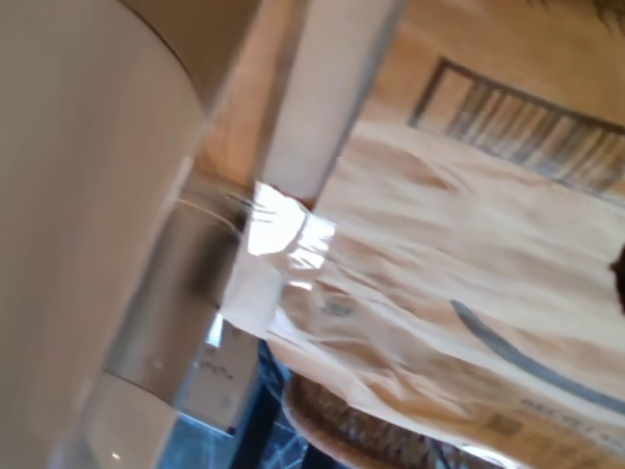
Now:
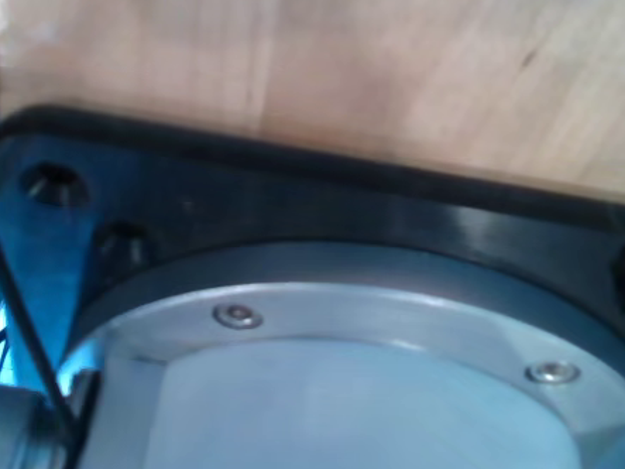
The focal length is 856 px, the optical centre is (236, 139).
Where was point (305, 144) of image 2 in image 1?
out of view
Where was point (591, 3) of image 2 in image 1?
out of view
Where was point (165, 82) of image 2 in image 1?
out of view
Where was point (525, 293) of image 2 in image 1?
moved
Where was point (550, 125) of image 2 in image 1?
out of view
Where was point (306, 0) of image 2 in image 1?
out of view
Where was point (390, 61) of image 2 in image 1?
out of view
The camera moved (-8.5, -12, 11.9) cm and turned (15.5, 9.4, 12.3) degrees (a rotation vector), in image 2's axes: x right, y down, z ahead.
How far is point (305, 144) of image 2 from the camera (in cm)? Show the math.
In image 1: out of view, so can't triangulate
Depth by eye ≈ 13.4 cm
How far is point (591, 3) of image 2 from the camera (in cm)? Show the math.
In image 1: out of view, so can't triangulate
Depth by eye ≈ 10.8 cm
